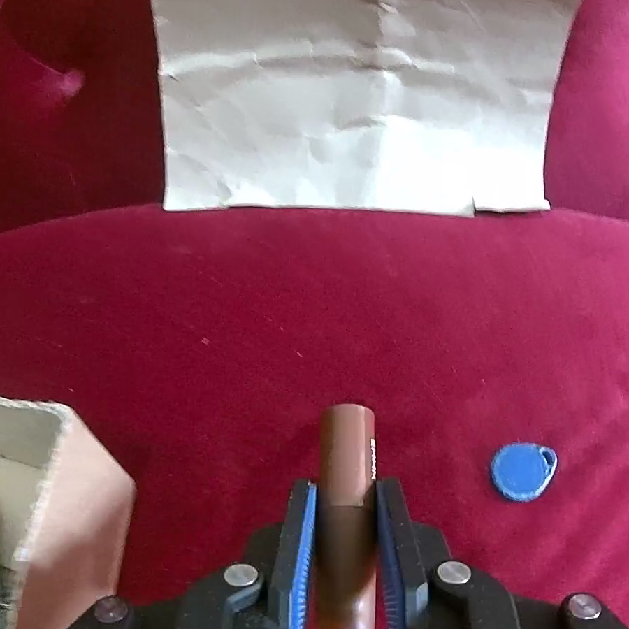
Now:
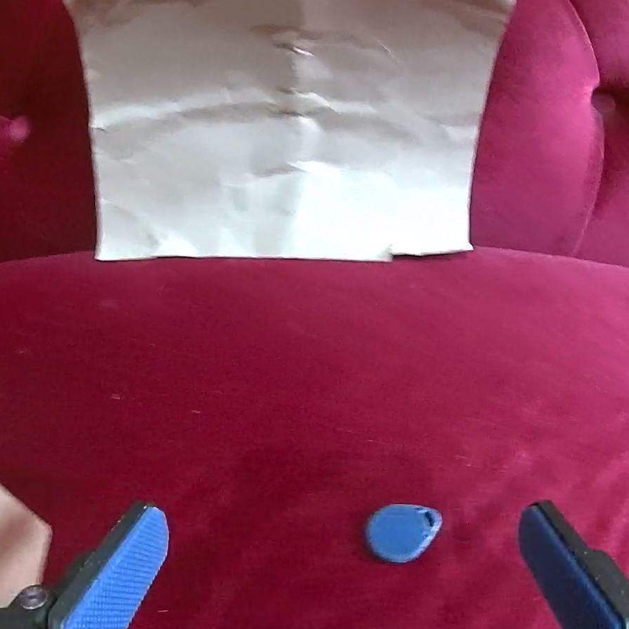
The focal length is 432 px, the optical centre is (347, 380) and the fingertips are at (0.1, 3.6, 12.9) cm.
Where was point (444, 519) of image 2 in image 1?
[559, 459]
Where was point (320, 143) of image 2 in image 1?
[402, 98]
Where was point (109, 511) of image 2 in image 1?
[206, 459]
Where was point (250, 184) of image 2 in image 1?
[330, 136]
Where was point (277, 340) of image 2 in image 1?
[375, 284]
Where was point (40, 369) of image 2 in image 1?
[110, 316]
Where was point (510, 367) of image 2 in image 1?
[597, 318]
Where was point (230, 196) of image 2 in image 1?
[309, 147]
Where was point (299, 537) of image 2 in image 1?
[424, 475]
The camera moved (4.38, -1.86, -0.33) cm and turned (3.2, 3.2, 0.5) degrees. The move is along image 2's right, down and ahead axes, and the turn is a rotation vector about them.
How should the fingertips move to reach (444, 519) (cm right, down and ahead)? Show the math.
Same point in image 1: (559, 459)
Lens distortion: too large to triangulate
Depth: about 18.9 cm
Right of the camera: about 4.5 cm
Down from the camera: about 6.4 cm
From the fingertips = (right, down, depth) - fingertips = (4.5, 6.4, 18.9) - (0.1, 3.6, 12.9) = (4.4, 2.8, 6.0) cm
Between the fingers? no
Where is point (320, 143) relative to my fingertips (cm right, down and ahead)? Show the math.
Same point in image 1: (402, 98)
Lens distortion: too large to triangulate
Depth: about 28.7 cm
Right of the camera: about -2.0 cm
Down from the camera: about -17.7 cm
From the fingertips = (right, down, depth) - fingertips = (-2.0, -17.7, 28.7) - (0.1, 3.6, 12.9) = (-2.1, -21.3, 15.8) cm
Between the fingers? no
